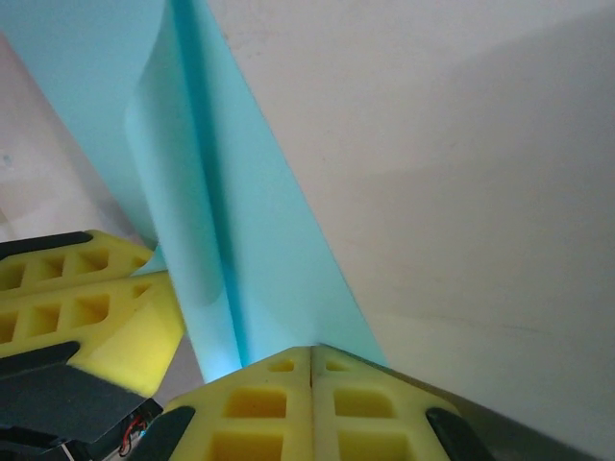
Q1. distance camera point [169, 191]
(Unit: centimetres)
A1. around 8.7 centimetres

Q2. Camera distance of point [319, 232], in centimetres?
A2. around 7.3 centimetres

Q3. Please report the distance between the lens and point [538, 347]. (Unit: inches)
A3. around 2.0 inches

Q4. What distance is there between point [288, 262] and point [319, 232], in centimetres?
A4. around 1.6 centimetres

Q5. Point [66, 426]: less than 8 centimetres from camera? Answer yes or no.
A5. no

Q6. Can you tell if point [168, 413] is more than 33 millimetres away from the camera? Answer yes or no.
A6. yes

